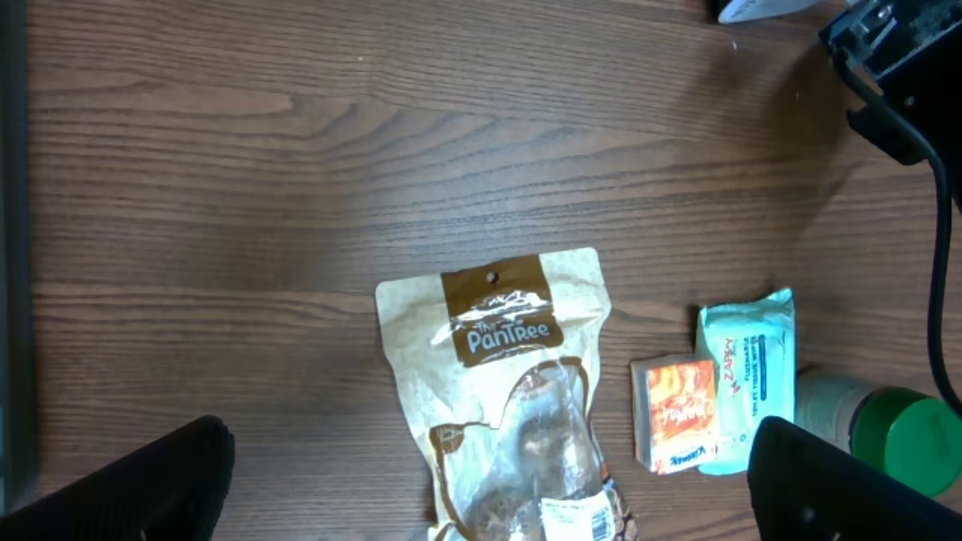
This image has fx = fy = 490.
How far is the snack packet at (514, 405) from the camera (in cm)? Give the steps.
Actual span ≈ 12.9 cm
Endpoints: (407, 419), (593, 395)
Apparent span = √((593 − 407)² + (419 − 395)²) = 188 px
Depth = focal length × actual span / apparent span = 490 × 12.9 / 188 = 33.6 cm
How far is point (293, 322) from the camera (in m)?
0.308
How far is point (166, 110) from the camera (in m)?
0.289
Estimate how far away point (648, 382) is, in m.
0.332
